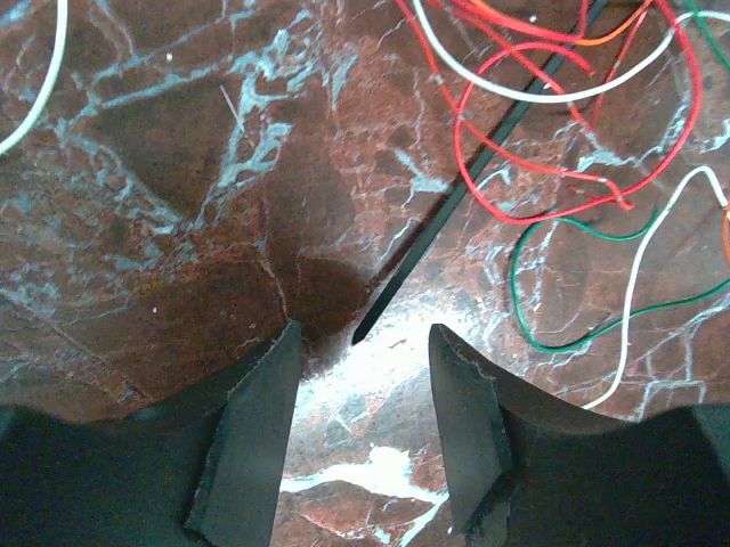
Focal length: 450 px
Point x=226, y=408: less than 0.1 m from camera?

yes

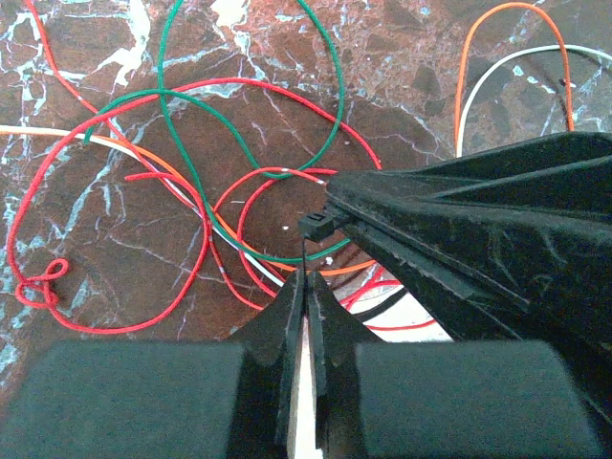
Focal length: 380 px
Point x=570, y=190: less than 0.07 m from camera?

no

